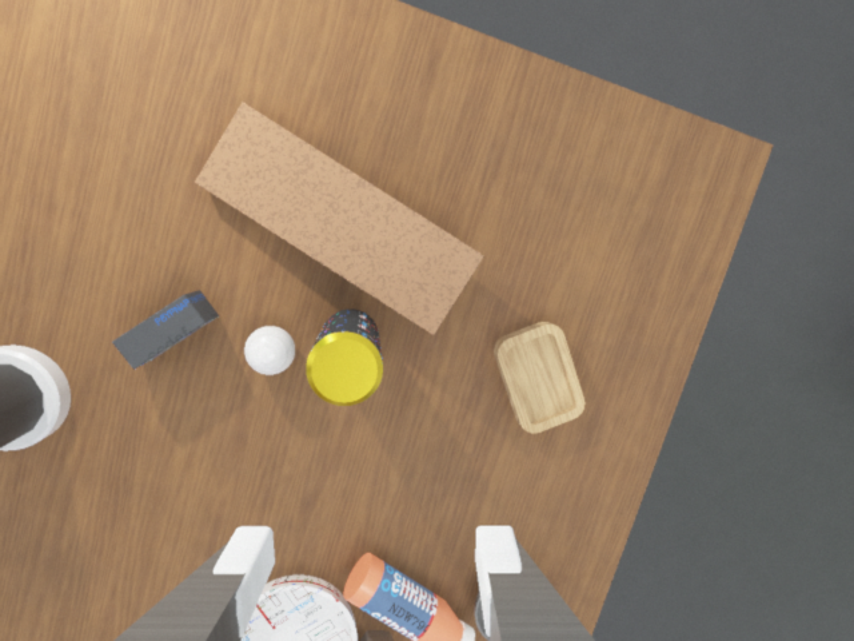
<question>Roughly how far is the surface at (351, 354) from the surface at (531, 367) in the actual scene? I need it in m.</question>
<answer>Roughly 0.21 m.</answer>
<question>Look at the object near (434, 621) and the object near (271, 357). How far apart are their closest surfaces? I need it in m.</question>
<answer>Roughly 0.20 m.</answer>
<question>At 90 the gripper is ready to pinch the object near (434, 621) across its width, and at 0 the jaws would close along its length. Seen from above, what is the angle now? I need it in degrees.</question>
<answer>Roughly 38 degrees.</answer>
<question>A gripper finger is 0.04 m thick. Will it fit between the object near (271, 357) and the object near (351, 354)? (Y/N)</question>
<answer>N.</answer>
